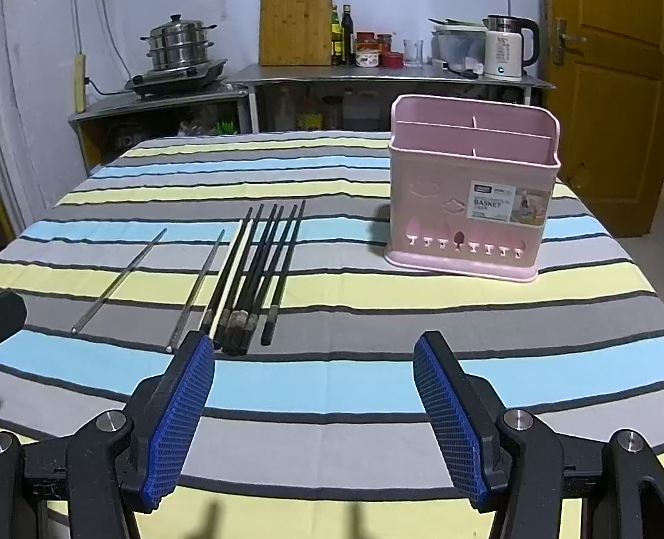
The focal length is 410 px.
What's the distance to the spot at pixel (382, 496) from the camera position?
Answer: 0.192 m from the camera.
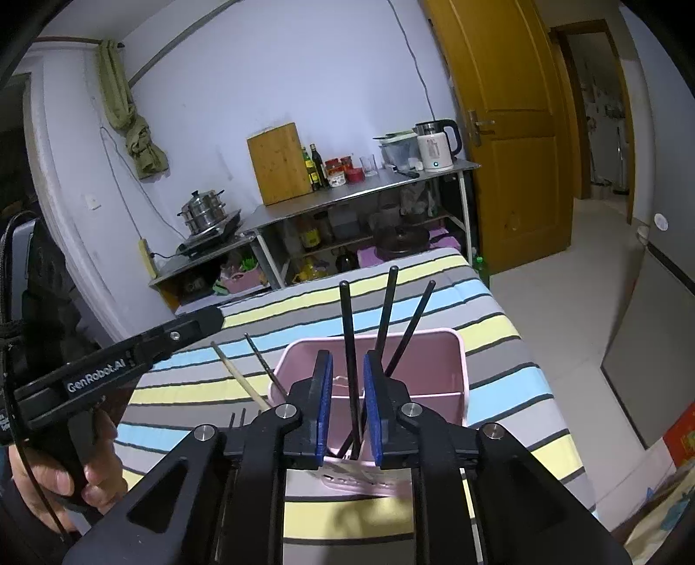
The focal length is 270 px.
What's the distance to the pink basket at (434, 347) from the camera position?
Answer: 0.201 m from the camera.
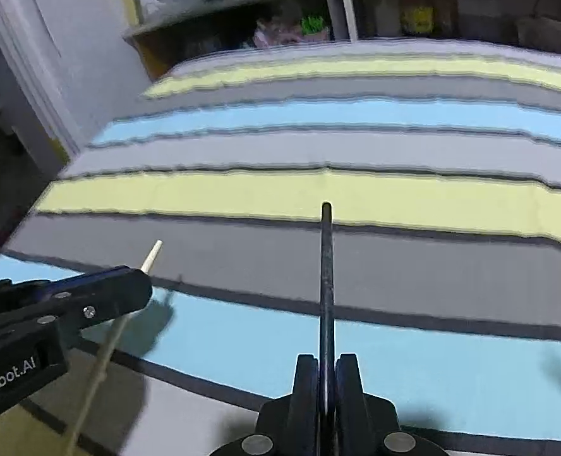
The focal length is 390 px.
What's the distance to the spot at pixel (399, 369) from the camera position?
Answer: 0.147 m from the camera.
